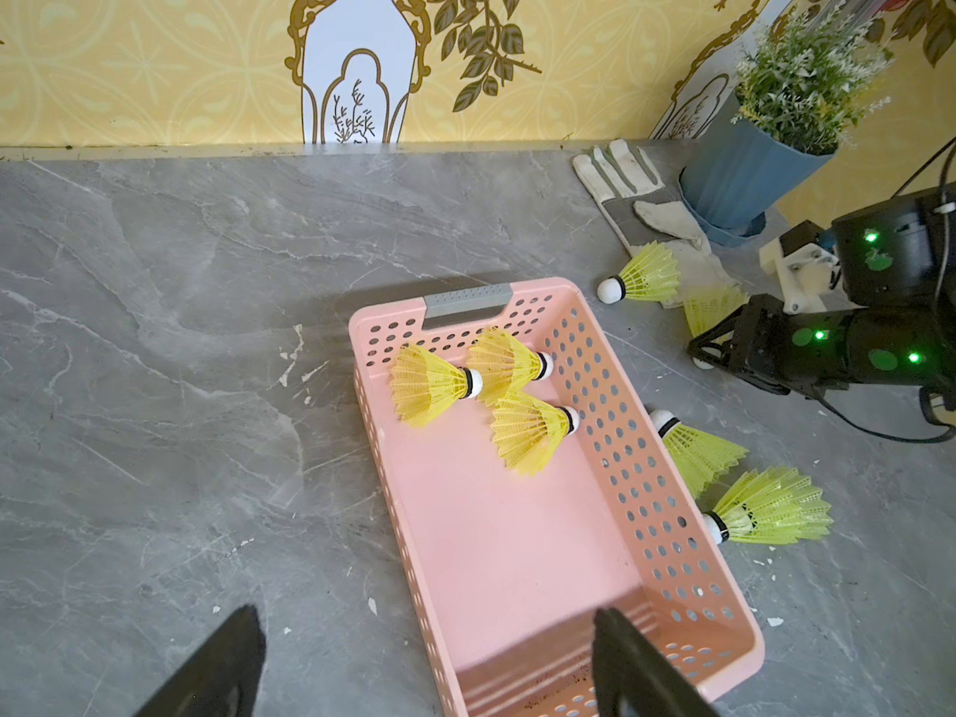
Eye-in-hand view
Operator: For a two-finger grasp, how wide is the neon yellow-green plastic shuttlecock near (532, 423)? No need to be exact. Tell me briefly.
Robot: roughly 6 centimeters
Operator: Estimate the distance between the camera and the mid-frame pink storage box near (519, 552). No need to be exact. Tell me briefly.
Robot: It's roughly 36 centimeters from the lens.
